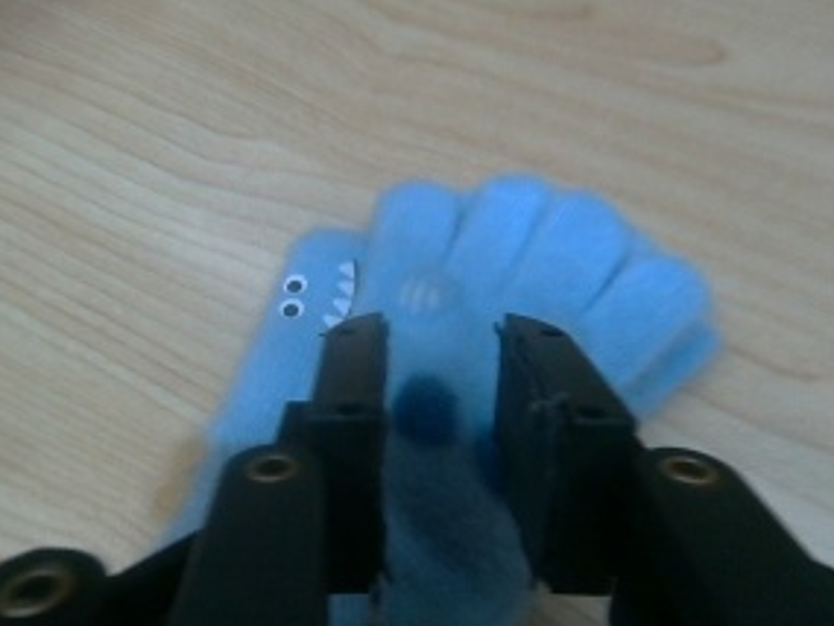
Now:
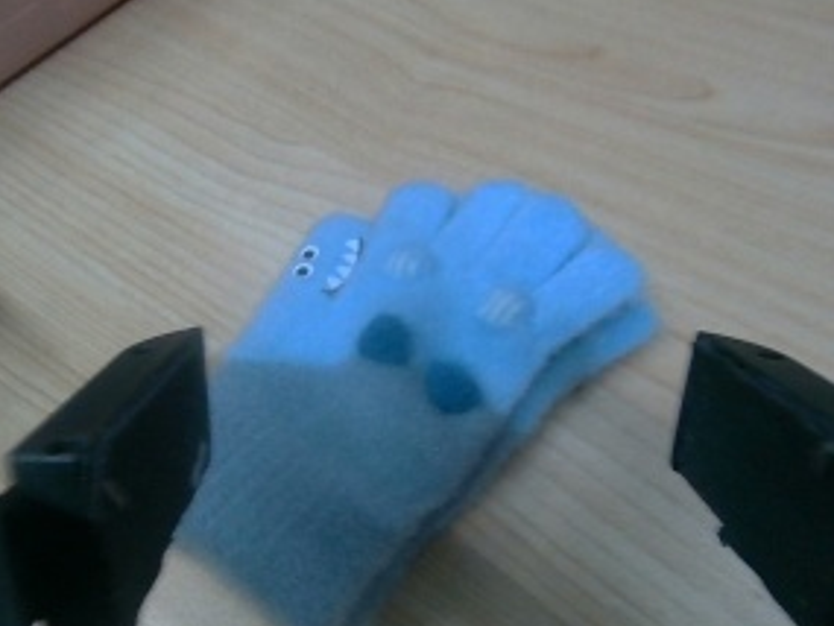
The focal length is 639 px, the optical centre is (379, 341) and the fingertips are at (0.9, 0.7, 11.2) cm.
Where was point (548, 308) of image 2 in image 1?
[606, 338]
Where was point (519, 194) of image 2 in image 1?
[541, 194]
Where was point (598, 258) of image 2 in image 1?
[653, 272]
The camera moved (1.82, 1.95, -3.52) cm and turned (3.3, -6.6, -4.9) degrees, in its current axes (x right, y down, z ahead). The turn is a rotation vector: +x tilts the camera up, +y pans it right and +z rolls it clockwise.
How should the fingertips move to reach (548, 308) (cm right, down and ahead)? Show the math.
Same point in image 1: (606, 338)
Lens distortion: small
With the camera's turn undone = (606, 338) rotated by (-3.3, 6.6, 4.9) degrees = (691, 399)
Disparity in x = 691 - 548 = 143 px
Pixels from centre = 691 - 379 = 312 px
Depth = (focal length * move right - pixels from centre * move ahead) / disparity = (639 * 1.82 - 312 * (-3.52)) / 143 = (1162.98 - (-1098.24)) / 143 = 2261.22 / 143 = 15.8 cm
Right of the camera = (x - centre x) * depth / focal length = (548 - 379) * 15.8 / 639 = 4.2 cm
Down from the camera = (y - centre y) * depth / focal length = (308 - 341) * 15.8 / 639 = -0.8 cm
From the fingertips = (right, down, depth) - fingertips = (4.2, -0.8, 15.8) - (0.9, 0.7, 11.2) = (3.3, -1.5, 4.6) cm
Would closing now pinch that exact spot? no
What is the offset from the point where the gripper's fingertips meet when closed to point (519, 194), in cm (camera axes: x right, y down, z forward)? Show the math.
Same point in image 1: (541, 194)
Lens distortion: small
With the camera's turn undone = (541, 194) rotated by (-3.3, 6.6, 4.9) degrees = (631, 245)
Disparity in x = 631 - 519 = 112 px
Pixels from centre = 631 - 379 = 252 px
Depth = (focal length * move right - pixels from centre * move ahead) / disparity = (639 * 1.82 - 252 * (-3.52)) / 112 = (1162.98 - (-887.04)) / 112 = 2050.02 / 112 = 18.3 cm
Right of the camera = (x - centre x) * depth / focal length = (519 - 379) * 18.3 / 639 = 4.0 cm
Down from the camera = (y - centre y) * depth / focal length = (194 - 341) * 18.3 / 639 = -4.2 cm
From the fingertips = (right, down, depth) - fingertips = (4.0, -4.2, 18.3) - (0.9, 0.7, 11.2) = (3.1, -4.9, 7.1) cm
Would closing now pinch that exact spot? no
